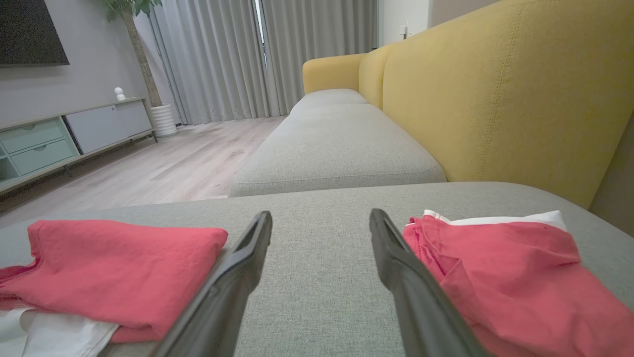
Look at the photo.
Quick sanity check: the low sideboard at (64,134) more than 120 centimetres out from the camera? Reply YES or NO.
YES
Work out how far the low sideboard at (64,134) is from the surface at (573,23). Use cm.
~272 centimetres
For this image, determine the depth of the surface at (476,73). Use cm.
~49 centimetres
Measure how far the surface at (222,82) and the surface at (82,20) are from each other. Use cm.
~155 centimetres
